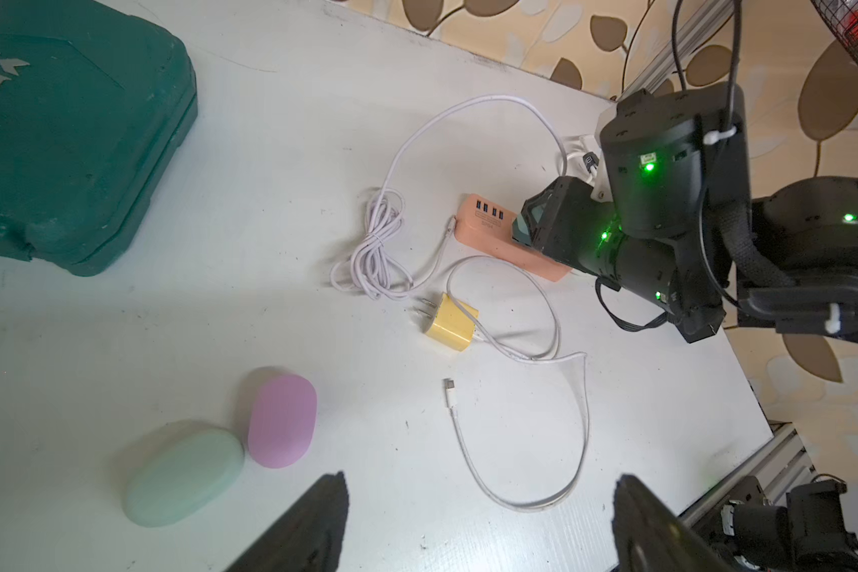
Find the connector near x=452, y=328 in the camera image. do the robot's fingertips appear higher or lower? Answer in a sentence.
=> In the camera image, the robot's fingertips appear lower than the connector near x=452, y=328.
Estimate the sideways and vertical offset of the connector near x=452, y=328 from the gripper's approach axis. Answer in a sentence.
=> The sideways and vertical offset from the gripper's axis to the connector near x=452, y=328 is 0.026 m left and 0.080 m down.
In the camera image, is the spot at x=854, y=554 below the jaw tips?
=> Yes.
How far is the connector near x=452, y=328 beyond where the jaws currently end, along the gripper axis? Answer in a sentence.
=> The axial distance from the jaws to the connector near x=452, y=328 is 0.216 m.
